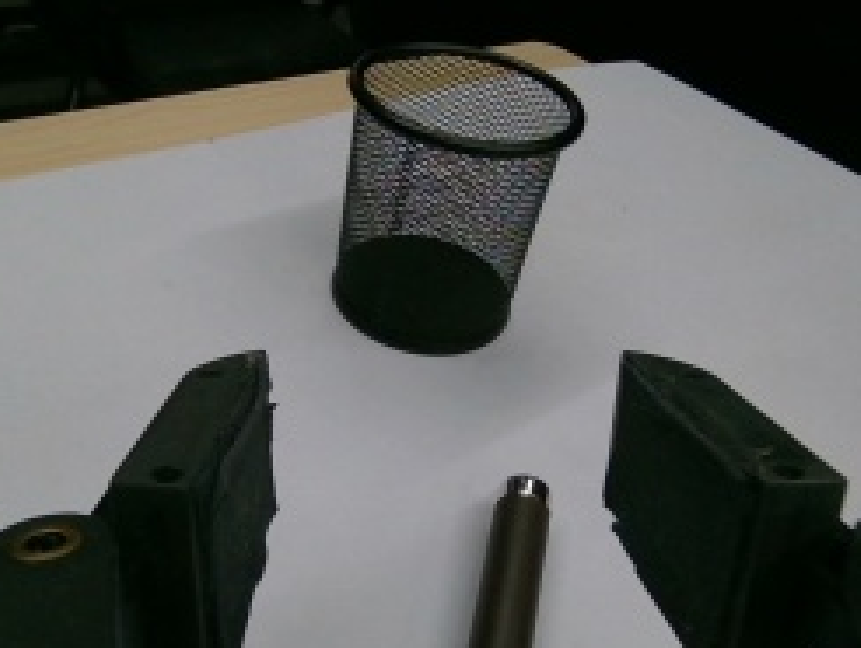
How long is the cup @ (456, 194) from one end to the other in millimeters?
~126 millimeters.
please estimate depth for the cup @ (456, 194)
Answer in millimeters.
~276 millimeters.
Width across the cup @ (456, 194), please. Answer in millimeters.
~75 millimeters.
